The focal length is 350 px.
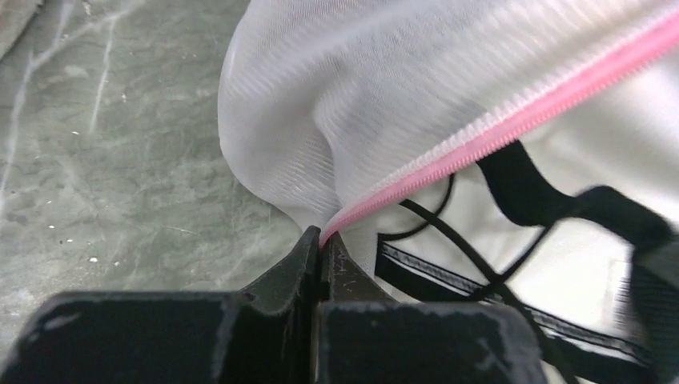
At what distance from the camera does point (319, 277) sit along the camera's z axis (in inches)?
3.77

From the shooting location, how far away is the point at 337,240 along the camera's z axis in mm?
122

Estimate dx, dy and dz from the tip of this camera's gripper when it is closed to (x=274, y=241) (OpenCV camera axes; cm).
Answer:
(-3.6, 1.3, 7.7)

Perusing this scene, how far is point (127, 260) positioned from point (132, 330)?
0.626 feet

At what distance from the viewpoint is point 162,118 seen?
0.190 meters

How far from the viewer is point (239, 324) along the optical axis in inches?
1.42

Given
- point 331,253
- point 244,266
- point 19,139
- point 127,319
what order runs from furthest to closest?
1. point 244,266
2. point 19,139
3. point 331,253
4. point 127,319

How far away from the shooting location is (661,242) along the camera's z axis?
0.112 metres

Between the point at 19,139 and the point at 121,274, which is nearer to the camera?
the point at 19,139

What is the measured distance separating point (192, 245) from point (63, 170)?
7.5cm

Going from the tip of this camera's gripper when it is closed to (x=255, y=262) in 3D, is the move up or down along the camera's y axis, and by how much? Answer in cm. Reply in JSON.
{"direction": "down", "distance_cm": 2.6}

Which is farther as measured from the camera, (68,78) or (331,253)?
(68,78)

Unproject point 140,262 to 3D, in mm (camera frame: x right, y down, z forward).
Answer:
(-113, 39, 196)

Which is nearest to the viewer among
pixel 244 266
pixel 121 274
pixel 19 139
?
pixel 19 139

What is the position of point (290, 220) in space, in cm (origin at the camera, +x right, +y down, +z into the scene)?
(-3.2, 1.7, 22.9)

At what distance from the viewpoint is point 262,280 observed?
0.292 feet

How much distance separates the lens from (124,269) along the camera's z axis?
0.193m

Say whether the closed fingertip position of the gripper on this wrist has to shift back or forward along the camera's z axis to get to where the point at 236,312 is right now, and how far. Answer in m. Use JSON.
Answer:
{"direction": "back", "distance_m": 0.114}

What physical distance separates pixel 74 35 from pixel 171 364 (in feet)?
0.665

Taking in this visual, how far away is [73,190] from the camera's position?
0.178m

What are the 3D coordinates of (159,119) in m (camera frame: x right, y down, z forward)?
(-0.098, -0.041, 0.189)

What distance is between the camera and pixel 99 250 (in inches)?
7.35

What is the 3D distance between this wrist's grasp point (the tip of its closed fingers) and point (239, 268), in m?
0.095

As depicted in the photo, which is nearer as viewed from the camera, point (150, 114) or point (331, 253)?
point (331, 253)

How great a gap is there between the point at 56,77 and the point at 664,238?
263 mm
